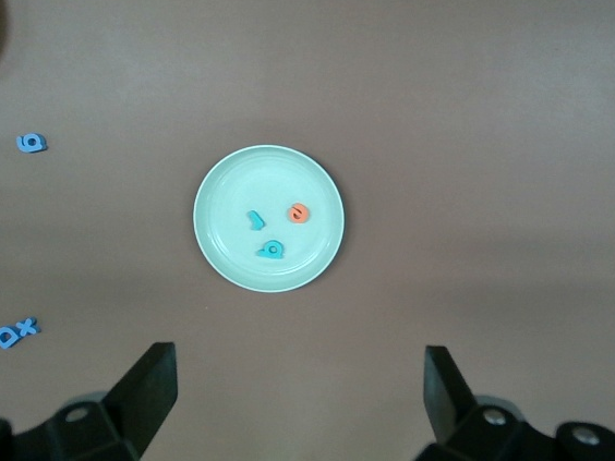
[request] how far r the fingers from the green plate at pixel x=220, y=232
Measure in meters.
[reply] 0.439 meters.
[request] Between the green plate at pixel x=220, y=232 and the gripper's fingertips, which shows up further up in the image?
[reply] The green plate at pixel x=220, y=232.
